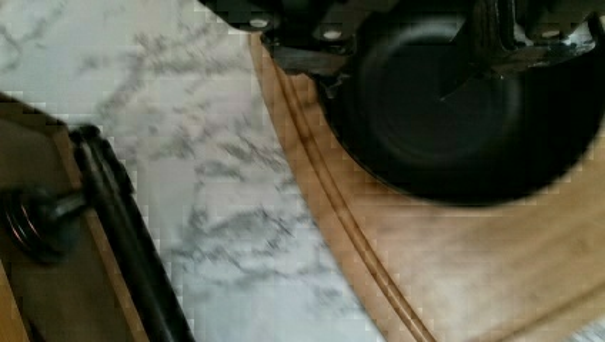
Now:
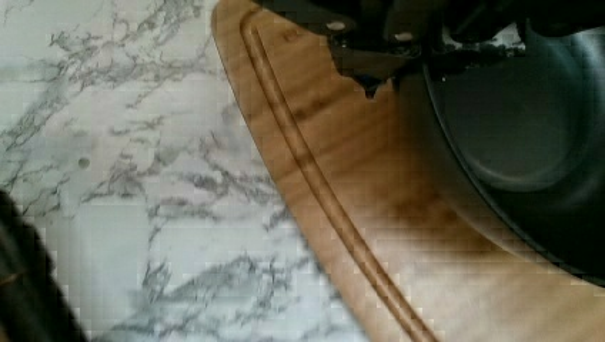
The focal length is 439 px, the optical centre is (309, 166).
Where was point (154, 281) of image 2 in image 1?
[197, 221]
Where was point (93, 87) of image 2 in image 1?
[163, 76]
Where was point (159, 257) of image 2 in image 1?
[201, 204]
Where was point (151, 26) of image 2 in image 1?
[205, 32]
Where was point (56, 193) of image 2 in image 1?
[133, 150]
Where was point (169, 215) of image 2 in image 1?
[210, 174]
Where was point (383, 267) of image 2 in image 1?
[359, 225]
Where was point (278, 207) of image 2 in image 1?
[287, 174]
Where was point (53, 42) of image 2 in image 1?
[135, 39]
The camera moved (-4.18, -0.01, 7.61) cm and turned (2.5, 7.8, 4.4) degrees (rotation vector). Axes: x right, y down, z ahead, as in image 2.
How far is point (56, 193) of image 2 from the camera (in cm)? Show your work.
In image 1: (133, 150)
Lens distortion: small
Without the rotation = (133, 150) rotated by (-2.5, -7.8, -4.4) degrees = (59, 186)
Disparity in y = 186 - 193 = -7 px, too small to triangulate
Depth by eye ≈ 24.9 cm
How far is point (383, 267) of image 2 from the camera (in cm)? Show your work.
In image 1: (359, 225)
Lens distortion: small
Without the rotation = (359, 225) rotated by (-2.5, -7.8, -4.4) degrees = (304, 242)
Disparity in x = 304 - 383 = -79 px
Pixels from centre = 304 - 309 = -5 px
Depth = (focal length × move right - pixels from centre × move ahead) / disparity = (439 × (-4.18) - (-5) × 7.61) / (-79) = (-1835.02 - (-38.05)) / (-79) = -1796.97 / (-79) = 22.7 cm
